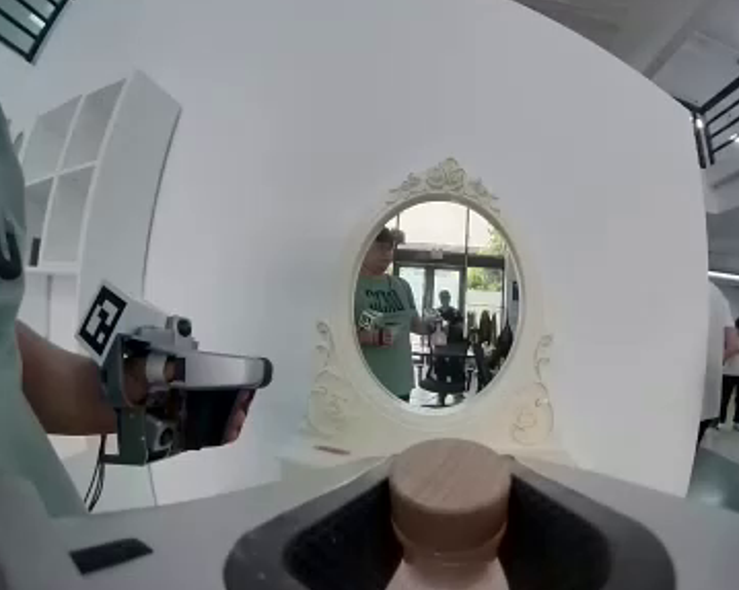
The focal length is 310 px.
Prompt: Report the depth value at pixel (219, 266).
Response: roughly 920 millimeters

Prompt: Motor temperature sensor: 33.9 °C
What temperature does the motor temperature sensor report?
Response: The motor temperature sensor reports 33.9 °C.

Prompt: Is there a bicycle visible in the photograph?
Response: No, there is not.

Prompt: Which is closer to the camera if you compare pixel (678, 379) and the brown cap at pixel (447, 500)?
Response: the brown cap at pixel (447, 500)

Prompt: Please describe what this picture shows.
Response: The picture shows a wooden-topped object between dark gripper jaws in front of an ornate cream-framed mirror, which reflects a person in a green shirt, while a second handheld device with a black-and-white marker appears on the left.

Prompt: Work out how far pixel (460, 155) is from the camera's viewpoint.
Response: roughly 812 millimeters

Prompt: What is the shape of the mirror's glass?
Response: The mirror's glass is oval.

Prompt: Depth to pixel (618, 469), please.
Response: roughly 656 millimeters

